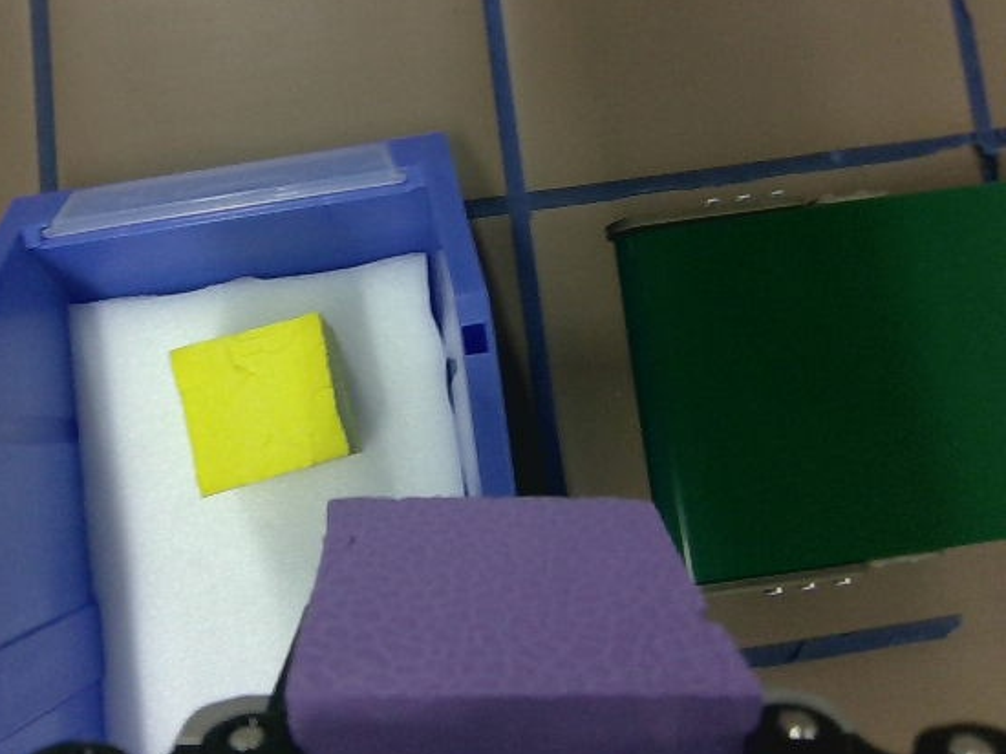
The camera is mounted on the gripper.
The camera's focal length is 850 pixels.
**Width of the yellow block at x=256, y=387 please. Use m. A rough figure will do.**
0.06

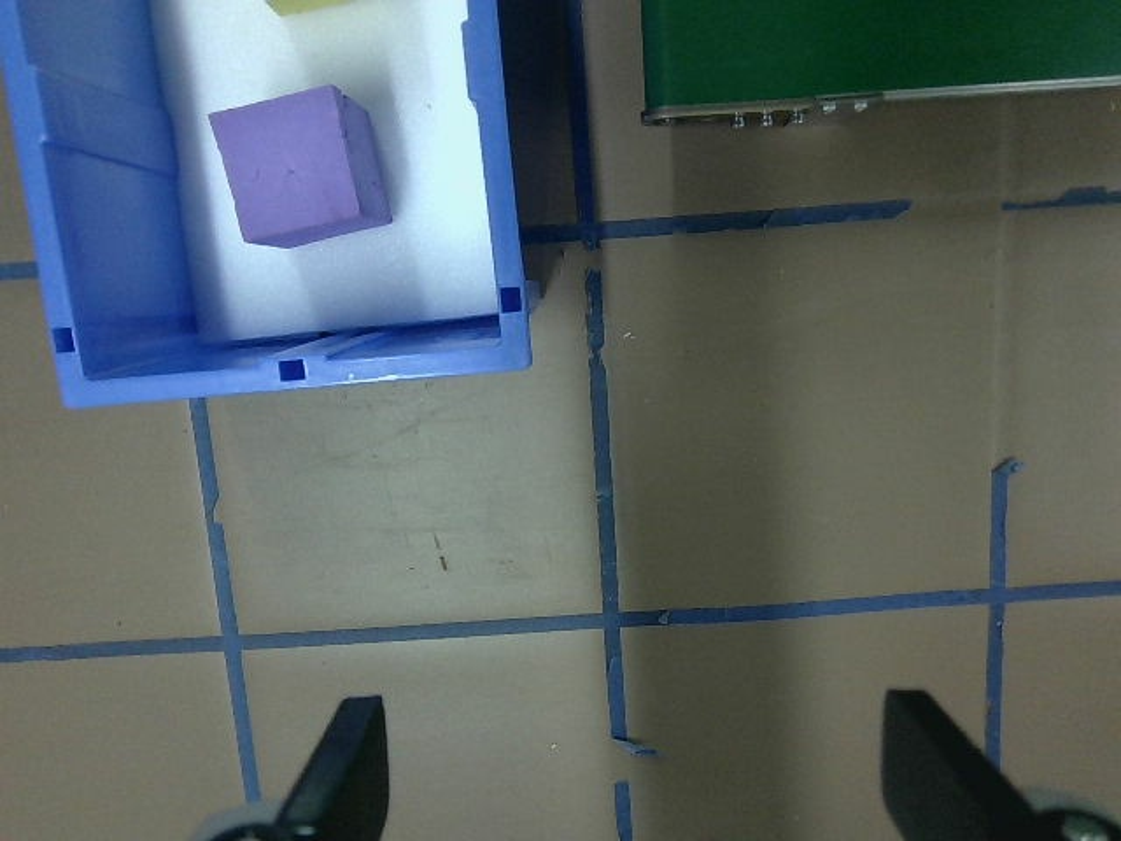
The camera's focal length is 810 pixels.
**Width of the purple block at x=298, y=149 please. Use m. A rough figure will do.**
0.07

